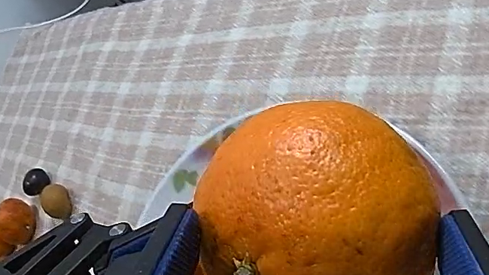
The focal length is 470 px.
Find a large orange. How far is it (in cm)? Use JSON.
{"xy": [317, 207], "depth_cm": 10.3}
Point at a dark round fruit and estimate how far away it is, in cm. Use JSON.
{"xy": [32, 184], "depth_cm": 32.7}
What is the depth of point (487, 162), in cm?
18.5
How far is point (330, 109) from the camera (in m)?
0.12
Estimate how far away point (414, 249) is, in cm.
10.7
